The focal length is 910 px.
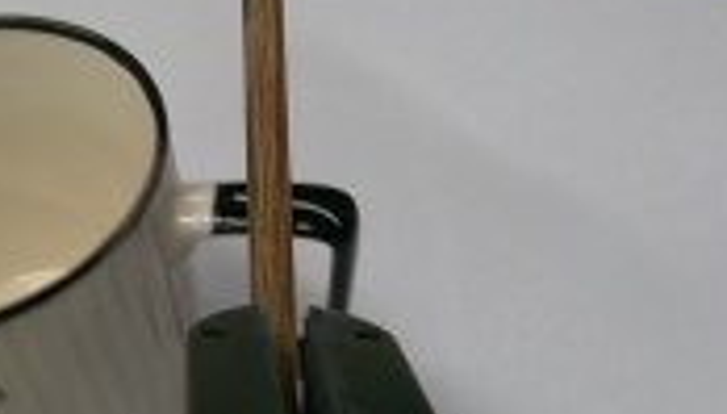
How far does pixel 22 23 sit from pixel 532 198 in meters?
0.165

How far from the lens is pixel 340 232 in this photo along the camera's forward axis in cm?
18.1

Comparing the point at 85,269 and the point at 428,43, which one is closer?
the point at 85,269

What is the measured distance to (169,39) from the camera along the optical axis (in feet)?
1.126

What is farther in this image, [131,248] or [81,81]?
[81,81]

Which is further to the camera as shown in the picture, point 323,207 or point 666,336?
point 666,336

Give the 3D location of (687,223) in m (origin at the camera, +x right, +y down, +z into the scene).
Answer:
(0.094, 0.006, 0.292)

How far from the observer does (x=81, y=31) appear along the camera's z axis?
19.4 cm

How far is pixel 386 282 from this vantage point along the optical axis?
0.896ft

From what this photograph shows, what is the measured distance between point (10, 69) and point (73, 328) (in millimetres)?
75

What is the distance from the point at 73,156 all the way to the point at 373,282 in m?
0.097

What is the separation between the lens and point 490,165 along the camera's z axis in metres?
0.305

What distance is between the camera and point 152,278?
174 millimetres

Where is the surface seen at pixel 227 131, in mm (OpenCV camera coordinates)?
(-47, -26, 312)

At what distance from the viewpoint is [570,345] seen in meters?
0.262

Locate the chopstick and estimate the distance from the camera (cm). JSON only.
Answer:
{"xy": [265, 106], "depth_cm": 11.4}

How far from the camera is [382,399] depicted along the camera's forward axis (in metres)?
0.081

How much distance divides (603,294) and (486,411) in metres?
0.052
